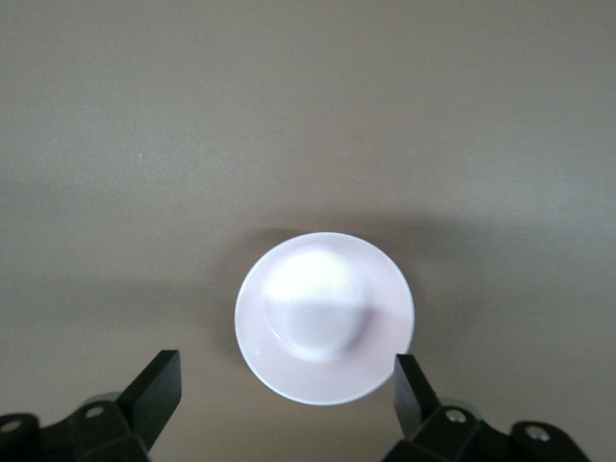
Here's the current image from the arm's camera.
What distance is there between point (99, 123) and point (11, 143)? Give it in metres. approx. 0.064 m
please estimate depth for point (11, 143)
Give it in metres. approx. 0.266 m
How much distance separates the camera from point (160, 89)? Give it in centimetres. approx. 26.8 cm
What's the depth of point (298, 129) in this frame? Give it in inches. approx. 10.9 in
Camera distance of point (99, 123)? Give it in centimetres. approx. 26.8 cm
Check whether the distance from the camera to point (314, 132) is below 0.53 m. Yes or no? yes
